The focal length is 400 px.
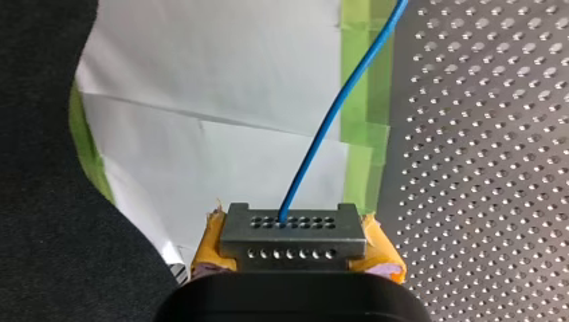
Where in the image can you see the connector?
(293, 232)

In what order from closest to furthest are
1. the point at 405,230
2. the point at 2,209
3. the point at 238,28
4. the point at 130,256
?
the point at 238,28 → the point at 405,230 → the point at 2,209 → the point at 130,256

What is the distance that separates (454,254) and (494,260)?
0.134 feet

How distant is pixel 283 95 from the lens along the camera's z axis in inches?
17.61

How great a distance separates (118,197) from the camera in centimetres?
64.1

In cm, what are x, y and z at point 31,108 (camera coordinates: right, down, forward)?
(-32.1, -8.1, 51.1)

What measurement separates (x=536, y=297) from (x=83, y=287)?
1.871ft

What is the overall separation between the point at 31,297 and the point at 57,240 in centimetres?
8.0

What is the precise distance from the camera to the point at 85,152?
616 millimetres

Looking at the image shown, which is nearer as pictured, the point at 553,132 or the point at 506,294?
the point at 553,132

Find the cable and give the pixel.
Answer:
[333, 110]

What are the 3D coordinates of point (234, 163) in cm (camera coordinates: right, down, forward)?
(-6.7, -1.2, 52.1)

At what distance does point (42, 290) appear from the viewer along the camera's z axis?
20.59 inches

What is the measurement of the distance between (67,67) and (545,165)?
1.852 ft

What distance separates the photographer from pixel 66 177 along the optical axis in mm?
600

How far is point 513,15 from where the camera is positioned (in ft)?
1.104

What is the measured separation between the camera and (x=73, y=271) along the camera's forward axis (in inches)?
22.12

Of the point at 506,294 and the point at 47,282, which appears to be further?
the point at 47,282

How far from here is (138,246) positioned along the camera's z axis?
65.9cm
